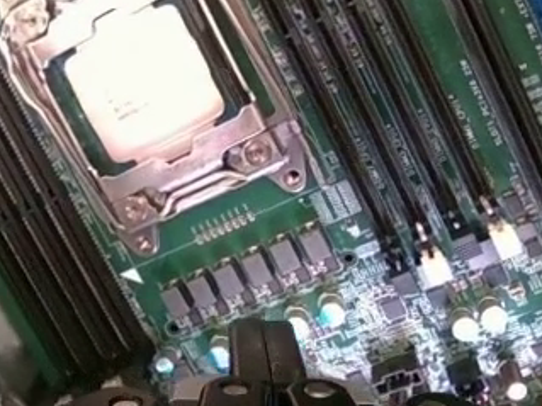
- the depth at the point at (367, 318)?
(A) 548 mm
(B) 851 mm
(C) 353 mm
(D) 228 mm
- D
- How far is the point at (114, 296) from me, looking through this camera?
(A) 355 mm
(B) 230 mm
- B
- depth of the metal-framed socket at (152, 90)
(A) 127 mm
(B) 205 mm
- B
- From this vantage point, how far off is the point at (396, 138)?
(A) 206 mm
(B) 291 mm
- A
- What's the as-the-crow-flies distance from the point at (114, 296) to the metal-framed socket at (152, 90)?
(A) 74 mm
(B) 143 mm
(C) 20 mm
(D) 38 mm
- A
